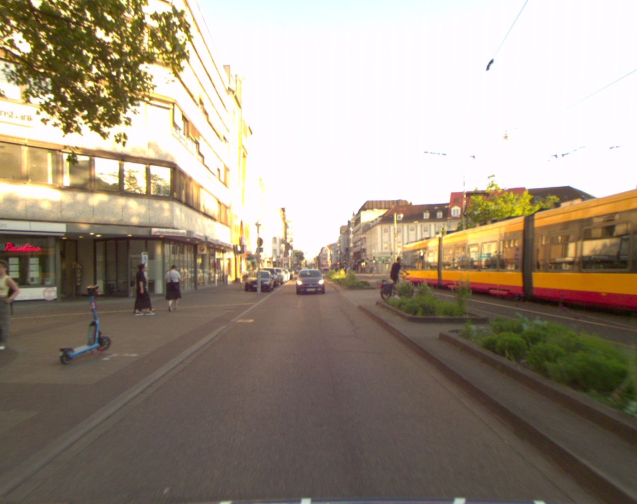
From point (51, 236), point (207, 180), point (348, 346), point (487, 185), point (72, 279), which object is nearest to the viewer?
point (348, 346)

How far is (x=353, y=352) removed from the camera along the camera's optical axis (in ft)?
28.3

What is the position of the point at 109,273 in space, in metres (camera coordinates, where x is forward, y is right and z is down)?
(22.93, -10.77, 1.12)

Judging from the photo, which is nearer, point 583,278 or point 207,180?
point 583,278

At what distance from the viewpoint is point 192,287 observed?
29.6 m

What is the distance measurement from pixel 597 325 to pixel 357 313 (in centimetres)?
719

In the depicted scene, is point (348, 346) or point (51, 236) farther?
point (51, 236)

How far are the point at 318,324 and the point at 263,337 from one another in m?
2.67

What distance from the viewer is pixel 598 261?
12.9 meters

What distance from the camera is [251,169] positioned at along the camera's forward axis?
178 feet

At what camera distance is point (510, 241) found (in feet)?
59.3

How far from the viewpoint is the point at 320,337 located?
10.6 metres

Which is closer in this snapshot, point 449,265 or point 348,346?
point 348,346

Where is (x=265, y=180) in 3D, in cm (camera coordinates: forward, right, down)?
(7753, -926, -1195)

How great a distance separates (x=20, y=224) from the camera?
18.0m

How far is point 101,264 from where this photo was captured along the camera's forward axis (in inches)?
920

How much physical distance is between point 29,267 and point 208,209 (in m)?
12.1

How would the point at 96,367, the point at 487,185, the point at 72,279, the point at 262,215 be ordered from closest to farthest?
1. the point at 96,367
2. the point at 72,279
3. the point at 487,185
4. the point at 262,215

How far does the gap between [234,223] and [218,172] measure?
25.1ft

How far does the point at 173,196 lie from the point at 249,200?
30.3 metres

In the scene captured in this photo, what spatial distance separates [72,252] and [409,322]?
20.3 m

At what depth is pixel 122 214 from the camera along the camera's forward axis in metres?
21.2

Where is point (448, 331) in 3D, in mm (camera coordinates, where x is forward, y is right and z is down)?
(10216, 2870, 1795)
